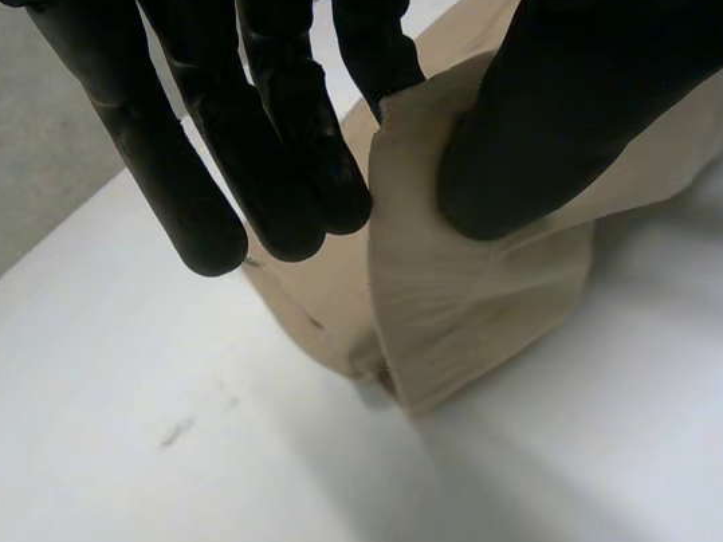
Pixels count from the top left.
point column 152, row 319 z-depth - 477 mm
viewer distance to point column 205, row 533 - 300 mm
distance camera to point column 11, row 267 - 778 mm
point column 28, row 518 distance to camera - 387 mm
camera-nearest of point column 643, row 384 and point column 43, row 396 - Point column 643, row 384
